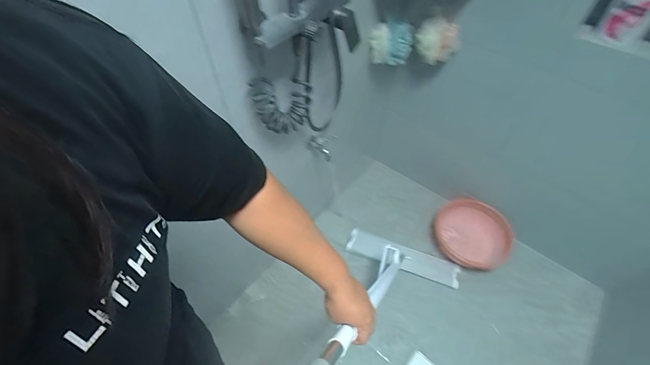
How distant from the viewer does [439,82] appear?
1129mm

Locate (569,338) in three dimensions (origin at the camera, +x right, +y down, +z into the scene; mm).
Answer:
(970, 619, 1227)

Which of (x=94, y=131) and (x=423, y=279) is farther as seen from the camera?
(x=423, y=279)

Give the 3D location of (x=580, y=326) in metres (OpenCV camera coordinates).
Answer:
(1.039, 0.587, 1.258)

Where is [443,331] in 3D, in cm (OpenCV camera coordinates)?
(46.1, 58.0, 120.0)

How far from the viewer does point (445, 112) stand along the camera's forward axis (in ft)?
4.127

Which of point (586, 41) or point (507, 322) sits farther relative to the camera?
point (507, 322)

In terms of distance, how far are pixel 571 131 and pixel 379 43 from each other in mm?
819

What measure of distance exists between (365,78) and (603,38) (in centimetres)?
72.1

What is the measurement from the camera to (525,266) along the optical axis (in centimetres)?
140.5

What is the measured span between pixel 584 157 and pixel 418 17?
0.894 meters

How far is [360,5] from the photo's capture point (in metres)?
1.123

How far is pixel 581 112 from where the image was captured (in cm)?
109.8

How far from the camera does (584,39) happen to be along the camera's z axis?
899 mm

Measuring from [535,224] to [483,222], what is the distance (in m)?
0.378

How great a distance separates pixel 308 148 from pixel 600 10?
0.937m

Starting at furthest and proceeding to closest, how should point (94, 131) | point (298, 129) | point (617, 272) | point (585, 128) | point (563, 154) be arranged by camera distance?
point (617, 272)
point (563, 154)
point (585, 128)
point (298, 129)
point (94, 131)

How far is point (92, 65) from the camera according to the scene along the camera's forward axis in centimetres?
18.4

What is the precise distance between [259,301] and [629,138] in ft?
5.059

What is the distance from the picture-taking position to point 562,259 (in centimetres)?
151.9

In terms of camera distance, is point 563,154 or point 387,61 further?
point 563,154

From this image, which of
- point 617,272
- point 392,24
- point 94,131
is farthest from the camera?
point 617,272

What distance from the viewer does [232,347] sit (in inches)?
46.18
